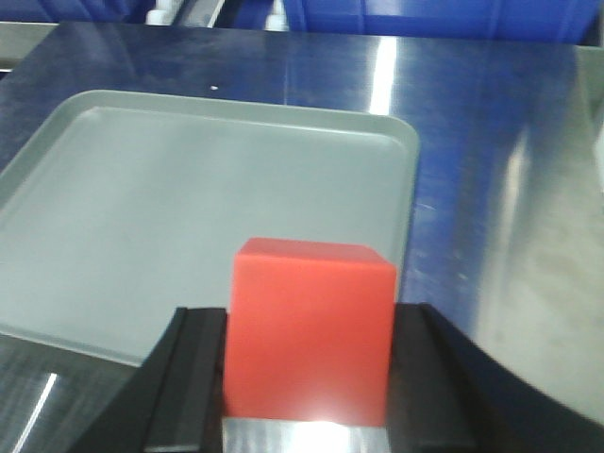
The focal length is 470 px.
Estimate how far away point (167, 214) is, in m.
0.37
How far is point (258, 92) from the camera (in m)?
0.45
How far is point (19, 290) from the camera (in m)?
0.34
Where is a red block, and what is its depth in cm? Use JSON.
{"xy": [311, 330], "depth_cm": 9.4}
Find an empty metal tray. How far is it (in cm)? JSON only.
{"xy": [142, 189], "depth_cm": 38.4}
